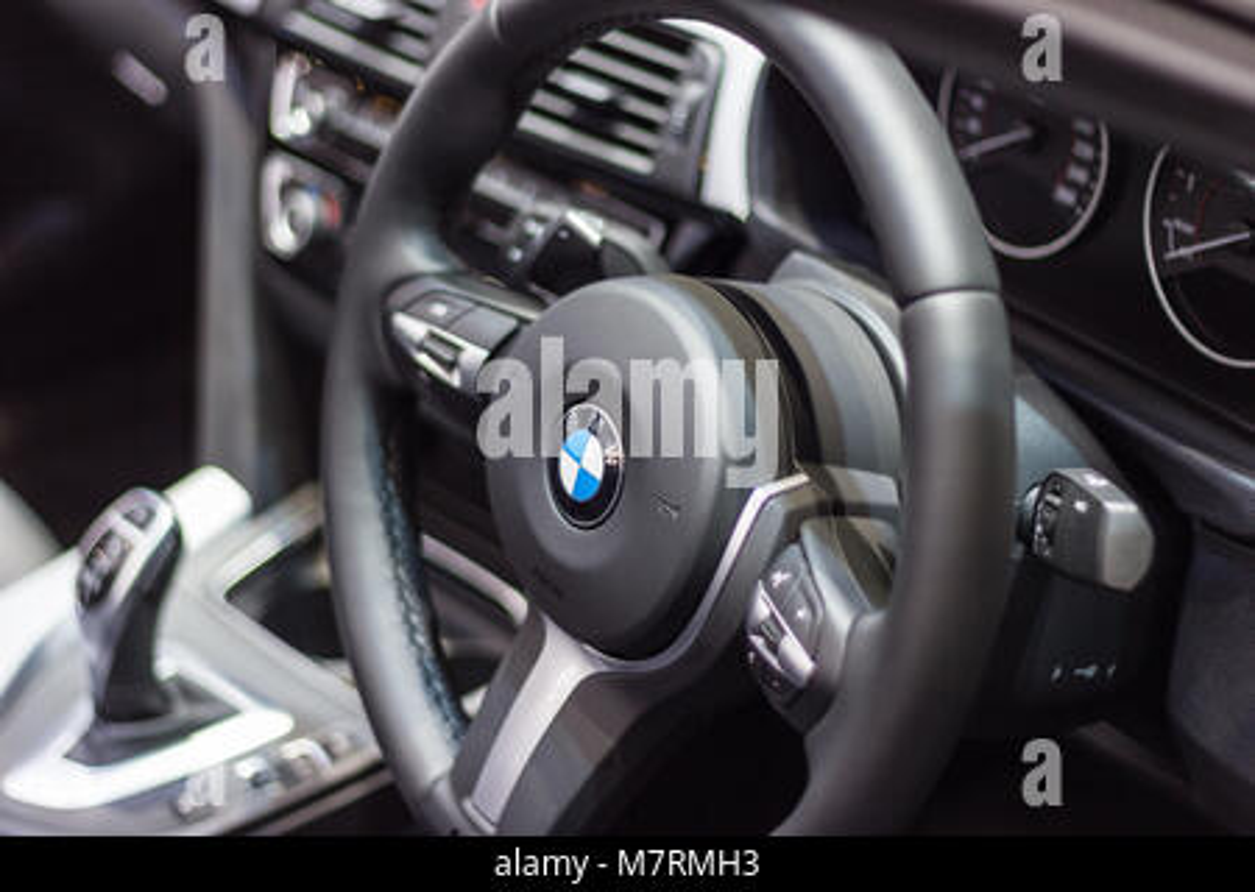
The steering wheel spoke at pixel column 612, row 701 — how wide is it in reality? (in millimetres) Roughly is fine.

81

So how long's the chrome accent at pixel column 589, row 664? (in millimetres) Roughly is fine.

196

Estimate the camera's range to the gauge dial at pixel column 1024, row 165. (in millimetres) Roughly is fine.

1103

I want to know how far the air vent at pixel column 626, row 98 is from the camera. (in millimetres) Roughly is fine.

1226

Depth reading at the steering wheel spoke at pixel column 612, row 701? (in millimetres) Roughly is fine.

1031

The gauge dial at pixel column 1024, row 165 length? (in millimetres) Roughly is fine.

90

